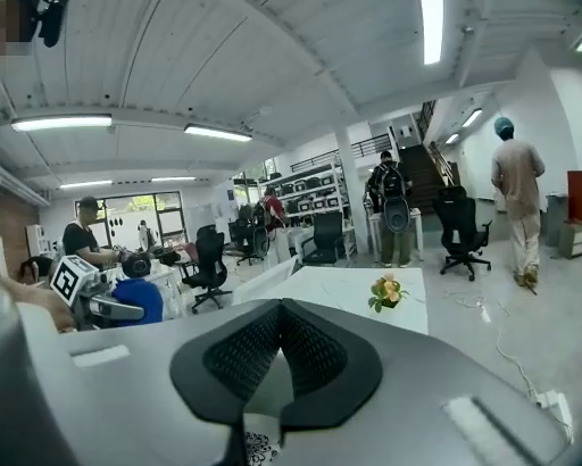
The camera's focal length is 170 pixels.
Along the depth axis, the surface at (x=135, y=222) lies beyond the surface at (x=223, y=269) by 6.8 feet.
Measured point to point, the surface at (x=223, y=269) and the surface at (x=325, y=302) are 6.5 feet apart.
The surface at (x=349, y=92) is at a depth of 7.6 feet.
Depth-wise, of the surface at (x=317, y=248) and the surface at (x=325, y=302), the nearer is the surface at (x=325, y=302).
From the viewpoint of this photo, the surface at (x=305, y=89) is 6.9 feet away.
The depth of the surface at (x=316, y=103) is 8.5 feet.
